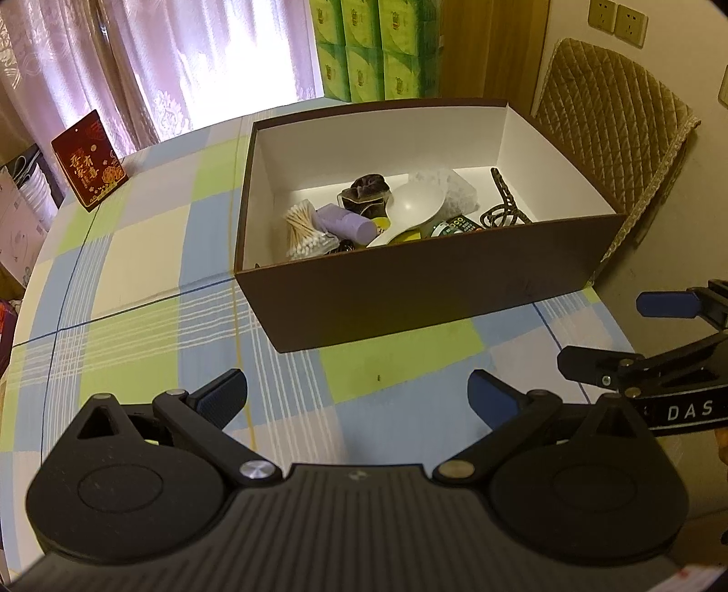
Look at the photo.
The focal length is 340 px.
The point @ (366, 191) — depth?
37.2 cm
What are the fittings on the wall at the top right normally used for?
Plugging in electrical devices.
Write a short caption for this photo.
An open box of small household items on a checked tablecloth.
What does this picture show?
A black gripper faces a table with a checked cloth, where an open brown box with a white inside holds a white spoon, cotton swabs and other small items.
